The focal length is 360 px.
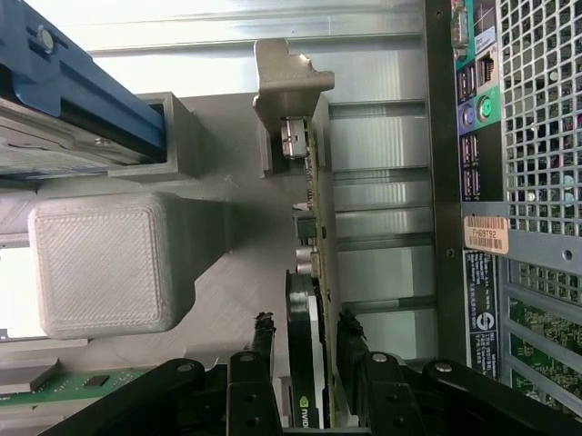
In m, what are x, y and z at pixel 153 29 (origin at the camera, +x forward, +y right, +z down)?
(0.208, -0.081, -0.113)

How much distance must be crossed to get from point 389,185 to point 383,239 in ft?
0.11

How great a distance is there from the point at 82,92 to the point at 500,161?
0.17 meters

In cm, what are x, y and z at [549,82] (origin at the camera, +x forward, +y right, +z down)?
(13.1, 9.6, -5.2)

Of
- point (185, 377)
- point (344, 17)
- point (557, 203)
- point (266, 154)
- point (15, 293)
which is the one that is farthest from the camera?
point (344, 17)

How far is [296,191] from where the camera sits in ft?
0.69

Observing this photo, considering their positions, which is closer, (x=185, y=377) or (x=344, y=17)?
(x=185, y=377)

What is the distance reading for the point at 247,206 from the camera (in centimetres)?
20.8

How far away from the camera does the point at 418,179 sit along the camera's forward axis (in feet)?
0.71

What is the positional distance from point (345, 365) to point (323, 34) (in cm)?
18.3

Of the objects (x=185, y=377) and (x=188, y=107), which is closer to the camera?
(x=185, y=377)

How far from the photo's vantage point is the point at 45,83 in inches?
3.28

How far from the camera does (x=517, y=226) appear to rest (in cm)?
15.5

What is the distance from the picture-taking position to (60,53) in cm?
8.8

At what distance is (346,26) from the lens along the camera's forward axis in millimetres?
210

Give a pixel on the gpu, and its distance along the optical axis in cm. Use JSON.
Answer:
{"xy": [306, 373], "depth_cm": 13.7}

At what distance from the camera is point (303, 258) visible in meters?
0.14

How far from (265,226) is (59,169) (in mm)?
109
